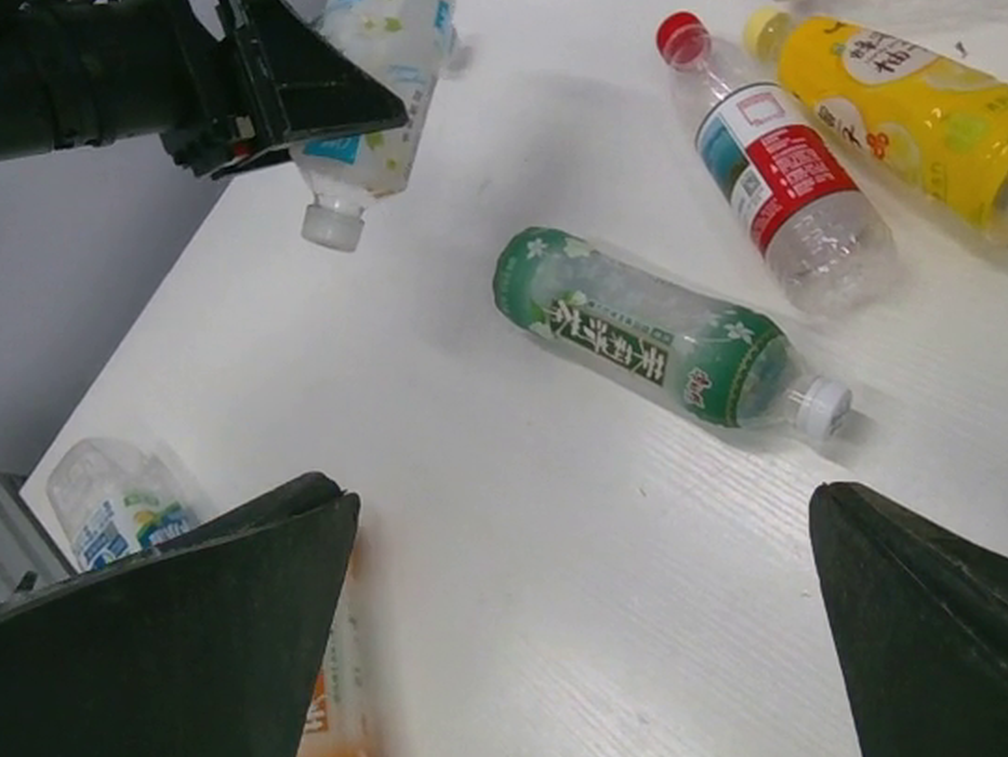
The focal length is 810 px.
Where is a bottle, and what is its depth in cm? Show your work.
Position in the image: (815, 225)
Opposite edges: (721, 188), (813, 130)
Apparent size = √((813 - 721)² + (188 - 130)²) = 109 px
Actual size ≈ 5.8 cm
Depth = focal length × actual size / apparent size = 810 × 5.8 / 109 = 43.1 cm
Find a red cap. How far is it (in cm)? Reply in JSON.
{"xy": [683, 21], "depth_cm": 51.3}
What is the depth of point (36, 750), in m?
0.066
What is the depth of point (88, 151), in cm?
66.3
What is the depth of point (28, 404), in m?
0.724
